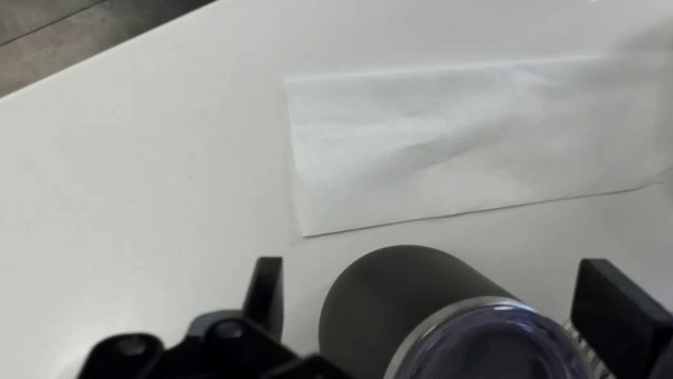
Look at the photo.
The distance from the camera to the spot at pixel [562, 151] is 31.4 cm.
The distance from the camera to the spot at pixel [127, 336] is 10.7 cm.
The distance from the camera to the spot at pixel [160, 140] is 26.3 cm.
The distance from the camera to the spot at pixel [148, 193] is 26.5 cm.
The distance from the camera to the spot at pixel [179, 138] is 26.5 cm.
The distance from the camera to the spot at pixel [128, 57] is 25.6 cm.
